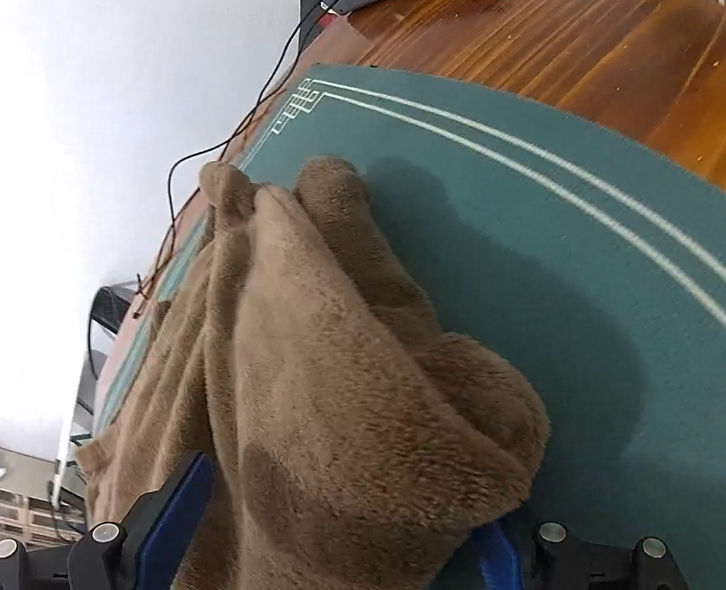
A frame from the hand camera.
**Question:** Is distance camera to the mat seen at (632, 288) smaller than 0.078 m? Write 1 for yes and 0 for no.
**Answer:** 0

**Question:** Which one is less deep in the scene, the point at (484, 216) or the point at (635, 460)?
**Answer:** point at (635, 460)

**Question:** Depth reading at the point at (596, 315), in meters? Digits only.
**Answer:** 0.111

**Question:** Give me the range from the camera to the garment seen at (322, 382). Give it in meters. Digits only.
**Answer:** 0.101

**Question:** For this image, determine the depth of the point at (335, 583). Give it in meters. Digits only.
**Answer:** 0.082

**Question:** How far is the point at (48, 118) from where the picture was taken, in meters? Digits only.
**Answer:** 1.201

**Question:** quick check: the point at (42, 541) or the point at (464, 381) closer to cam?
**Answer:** point at (464, 381)

